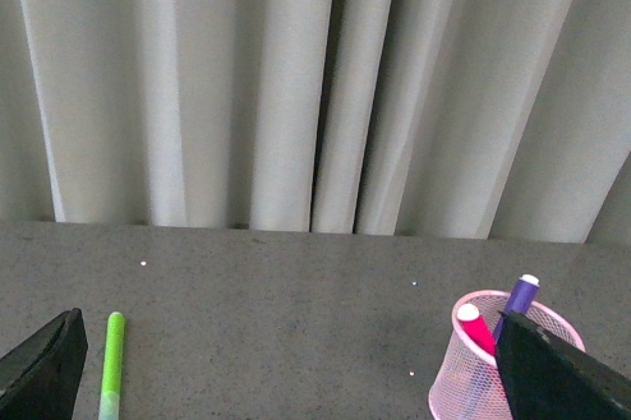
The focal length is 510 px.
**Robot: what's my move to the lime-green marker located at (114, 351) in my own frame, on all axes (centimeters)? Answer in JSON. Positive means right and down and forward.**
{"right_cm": -12, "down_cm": 26, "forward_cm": 26}

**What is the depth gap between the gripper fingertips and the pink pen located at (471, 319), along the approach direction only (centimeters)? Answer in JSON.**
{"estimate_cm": 22}

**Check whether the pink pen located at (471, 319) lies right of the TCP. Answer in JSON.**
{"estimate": true}

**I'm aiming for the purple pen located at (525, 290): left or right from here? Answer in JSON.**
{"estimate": "right"}

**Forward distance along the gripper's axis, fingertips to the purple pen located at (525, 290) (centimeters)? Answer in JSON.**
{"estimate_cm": 23}

